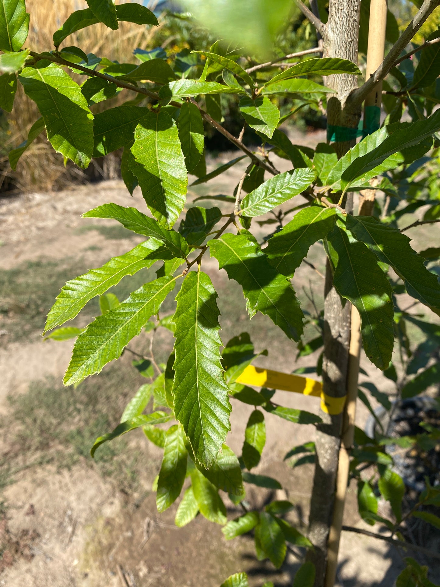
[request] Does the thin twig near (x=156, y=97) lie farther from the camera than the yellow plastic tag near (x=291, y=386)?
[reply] No
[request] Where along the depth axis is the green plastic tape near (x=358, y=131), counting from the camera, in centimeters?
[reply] It's roughly 57.4 cm from the lens.
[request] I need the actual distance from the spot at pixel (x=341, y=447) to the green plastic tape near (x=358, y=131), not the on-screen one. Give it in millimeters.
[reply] Around 398 mm.
